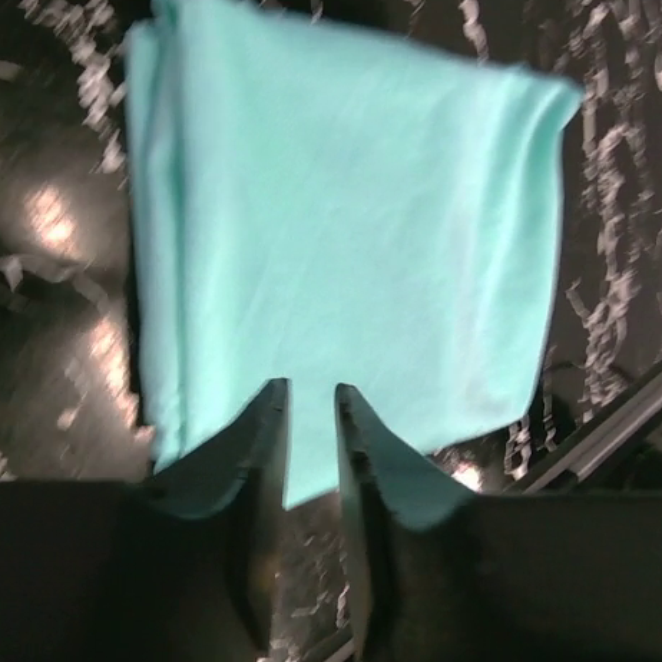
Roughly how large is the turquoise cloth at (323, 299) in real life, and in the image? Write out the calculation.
Actual size: about 19.5 cm
Opposite edges: (296, 503), (359, 29)
Size in pixels = sqrt((359 - 296)^2 + (503 - 29)^2) = 478 px
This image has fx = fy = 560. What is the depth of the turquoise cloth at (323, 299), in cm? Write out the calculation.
Distance = focal length * actual size / size in pixels = 560 * 19.5 / 478 = 22.8 cm
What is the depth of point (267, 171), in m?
0.207
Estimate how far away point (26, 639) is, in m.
0.029
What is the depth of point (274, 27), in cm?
19.4
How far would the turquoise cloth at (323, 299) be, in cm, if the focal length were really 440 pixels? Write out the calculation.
Distance = focal length * actual size / size in pixels = 440 * 19.5 / 478 = 17.9 cm
